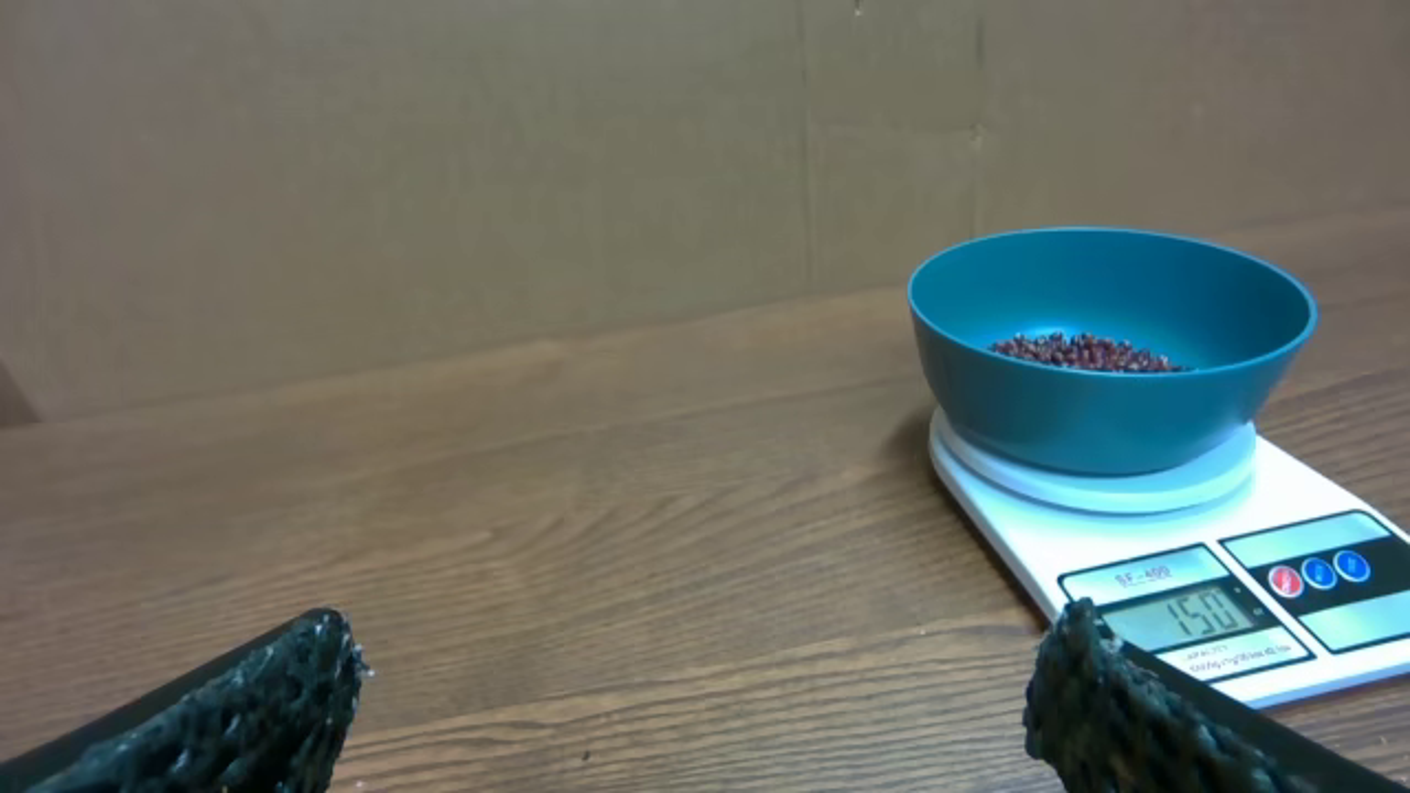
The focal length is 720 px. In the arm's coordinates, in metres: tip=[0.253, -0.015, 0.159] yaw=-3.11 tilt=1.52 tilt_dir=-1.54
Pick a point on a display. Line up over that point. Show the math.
Display: pixel (1197, 615)
Going straight down, the gripper lands: below the image
Gap right in the image ≈ 0.174 m
Gap up in the image ≈ 0.130 m
Image right, in the arm's axes = (cos(yaw), sin(yaw)) = (cos(-3.11), sin(-3.11)) = (-1.000, -0.032)
Image up, in the arm's axes = (-sin(yaw), cos(yaw)) = (0.032, -1.000)
Move = gap right · image right + gap up · image up = 0.174 · (-1.000, -0.032) + 0.130 · (0.032, -1.000) = (-0.170, -0.136) m
Goal = tip + move = (0.253, -0.015) + (-0.170, -0.136) = (0.083, -0.151) m
Length of the move = √((-0.170)² + (-0.136)²) = 0.218 m
Lined up already (within 0.02 m)? 0.218 ≥ 0.02, so no
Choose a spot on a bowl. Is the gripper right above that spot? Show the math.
Bowl: pixel (1173, 294)
Going straight down, the gripper lands: below the image
Gap right in the image ≈ 0.238 m
Gap up in the image ≈ 0.286 m
Image right, in the arm's axes = (cos(yaw), sin(yaw)) = (cos(-3.11), sin(-3.11)) = (-1.000, -0.032)
Image up, in the arm's axes = (-sin(yaw), cos(yaw)) = (0.032, -1.000)
Move = gap right · image right + gap up · image up = 0.238 · (-1.000, -0.032) + 0.286 · (0.032, -1.000) = (-0.229, -0.294) m
Goal = tip + move = (0.253, -0.015) + (-0.229, -0.294) = (0.024, -0.309) m
Length of the move = √((-0.229)² + (-0.294)²) = 0.373 m
Lined up (within 0.02 m)? 0.373 ≥ 0.02, so no
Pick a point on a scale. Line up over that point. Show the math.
Scale: pixel (1237, 562)
Going straight down, the gripper lands: below the image
Gap right in the image ≈ 0.201 m
Gap up in the image ≈ 0.151 m
Image right, in the arm's axes = (cos(yaw), sin(yaw)) = (cos(-3.11), sin(-3.11)) = (-1.000, -0.032)
Image up, in the arm's axes = (-sin(yaw), cos(yaw)) = (0.032, -1.000)
Move = gap right · image right + gap up · image up = 0.201 · (-1.000, -0.032) + 0.151 · (0.032, -1.000) = (-0.196, -0.157) m
Goal = tip + move = (0.253, -0.015) + (-0.196, -0.157) = (0.057, -0.172) m
Length of the move = √((-0.196)² + (-0.157)²) = 0.251 m
Lined up already (within 0.02 m)? 0.251 ≥ 0.02, so no
